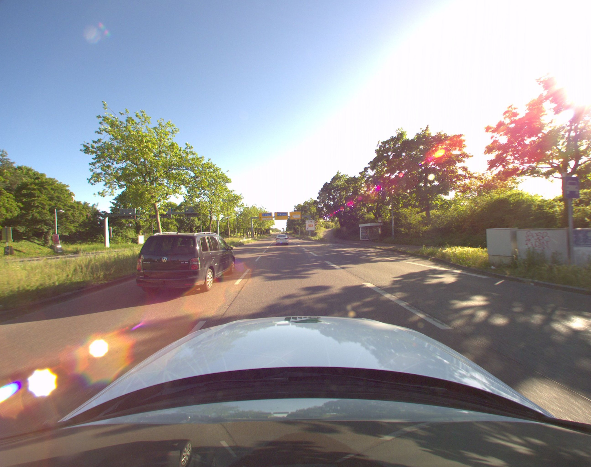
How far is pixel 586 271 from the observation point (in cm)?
557

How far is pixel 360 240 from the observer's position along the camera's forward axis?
1261 inches

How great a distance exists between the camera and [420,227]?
68.5 ft

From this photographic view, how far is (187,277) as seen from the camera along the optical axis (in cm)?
495

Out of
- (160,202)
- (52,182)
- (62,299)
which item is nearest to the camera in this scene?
(62,299)

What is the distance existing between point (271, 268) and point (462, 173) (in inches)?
793

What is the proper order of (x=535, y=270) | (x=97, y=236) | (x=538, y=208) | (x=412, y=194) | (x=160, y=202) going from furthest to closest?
1. (x=97, y=236)
2. (x=412, y=194)
3. (x=160, y=202)
4. (x=538, y=208)
5. (x=535, y=270)

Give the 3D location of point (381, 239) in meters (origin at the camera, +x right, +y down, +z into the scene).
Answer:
(10.19, 0.84, 27.69)

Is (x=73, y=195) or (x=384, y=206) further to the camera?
(x=73, y=195)

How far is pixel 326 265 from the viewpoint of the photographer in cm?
1022

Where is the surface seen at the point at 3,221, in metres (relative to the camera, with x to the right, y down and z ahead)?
(-39.11, -1.37, 29.20)

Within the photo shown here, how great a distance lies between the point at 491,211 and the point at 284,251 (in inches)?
580

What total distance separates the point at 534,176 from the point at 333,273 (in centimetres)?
1593

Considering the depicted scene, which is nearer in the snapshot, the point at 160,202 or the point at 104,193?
the point at 104,193

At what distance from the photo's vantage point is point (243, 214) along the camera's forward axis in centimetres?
6452

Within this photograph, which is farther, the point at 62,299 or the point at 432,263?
the point at 432,263

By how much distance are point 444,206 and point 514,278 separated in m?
16.4

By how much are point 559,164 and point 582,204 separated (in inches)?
105

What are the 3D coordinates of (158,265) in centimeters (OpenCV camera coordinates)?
(-309, 72, 485)

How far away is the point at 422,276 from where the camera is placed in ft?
23.5

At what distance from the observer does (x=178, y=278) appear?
16.0ft

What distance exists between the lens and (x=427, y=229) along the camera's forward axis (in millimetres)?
20629

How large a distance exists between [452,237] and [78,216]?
50.4m
